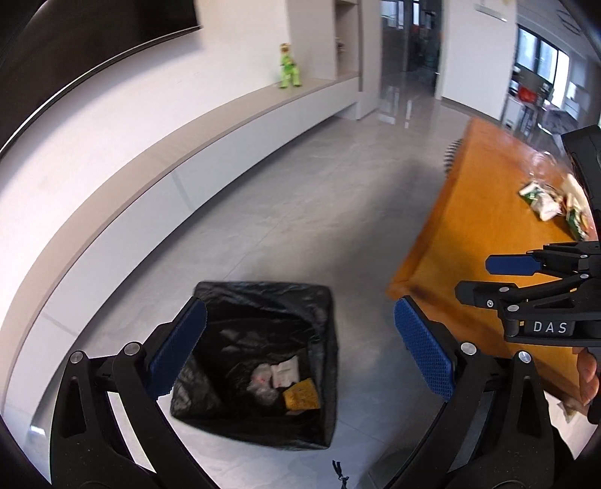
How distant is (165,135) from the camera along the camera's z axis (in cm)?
73.0

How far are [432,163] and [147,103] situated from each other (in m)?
1.393

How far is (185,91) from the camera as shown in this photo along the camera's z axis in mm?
690

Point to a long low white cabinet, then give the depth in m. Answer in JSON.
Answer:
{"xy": [209, 150], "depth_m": 0.670}

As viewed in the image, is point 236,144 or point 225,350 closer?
point 225,350

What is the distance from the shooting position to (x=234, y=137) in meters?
0.723

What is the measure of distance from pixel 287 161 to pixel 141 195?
0.781 meters

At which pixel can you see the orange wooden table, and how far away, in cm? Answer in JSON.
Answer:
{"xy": [484, 210], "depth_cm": 27.1}

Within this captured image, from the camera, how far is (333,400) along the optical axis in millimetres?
345

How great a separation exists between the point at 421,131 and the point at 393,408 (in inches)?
64.92

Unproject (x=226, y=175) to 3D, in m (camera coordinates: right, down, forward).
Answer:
(-0.272, -0.246, 0.780)

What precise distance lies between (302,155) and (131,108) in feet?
2.874

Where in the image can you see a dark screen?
(76,42)

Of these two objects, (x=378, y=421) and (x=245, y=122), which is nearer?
(x=378, y=421)

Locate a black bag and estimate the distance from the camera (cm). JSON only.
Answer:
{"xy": [263, 361], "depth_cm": 54.7}

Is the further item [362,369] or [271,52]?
[271,52]

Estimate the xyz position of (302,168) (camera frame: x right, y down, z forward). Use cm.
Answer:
(0.1, -37.0, 110.8)

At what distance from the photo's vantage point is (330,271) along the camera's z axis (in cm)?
75.3

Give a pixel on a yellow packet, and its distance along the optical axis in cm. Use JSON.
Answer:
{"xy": [303, 394], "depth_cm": 48.8}

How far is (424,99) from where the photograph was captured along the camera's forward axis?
193.5cm

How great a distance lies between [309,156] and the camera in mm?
1175

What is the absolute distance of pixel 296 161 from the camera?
3.795 ft
